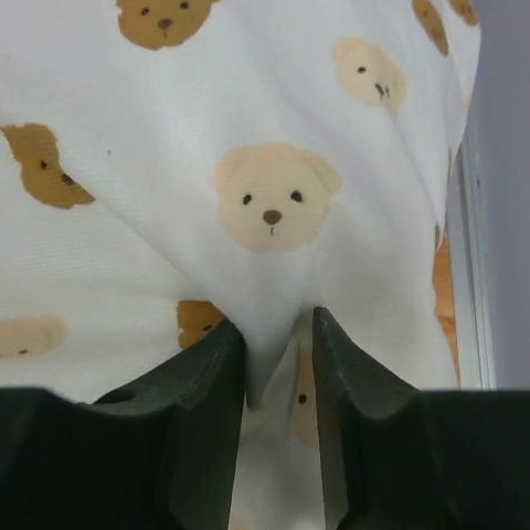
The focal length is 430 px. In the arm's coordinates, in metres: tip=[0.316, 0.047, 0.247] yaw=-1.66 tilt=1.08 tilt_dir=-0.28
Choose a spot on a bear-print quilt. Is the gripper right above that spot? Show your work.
Bear-print quilt: pixel (171, 166)
Going straight down, the gripper lands at: (280, 318)
Offset right in the picture: about -0.040 m
Offset up in the picture: about 0.042 m
Picture right, in the arm's axes = (cos(yaw), sin(yaw)) = (cos(-1.66), sin(-1.66)) = (-0.089, -0.996)
Picture up, in the arm's axes = (-sin(yaw), cos(yaw)) = (0.996, -0.089)
Move = offset right * picture right + offset up * picture up = -0.040 * (-0.089, -0.996) + 0.042 * (0.996, -0.089) = (0.045, 0.036) m
Target = tip + move = (0.316, 0.047) + (0.045, 0.036) = (0.361, 0.083) m
Distance to move = sqrt(0.045^2 + 0.036^2) = 0.058 m
Lined up (within 0.02 m)? 0.058 >= 0.02, so no
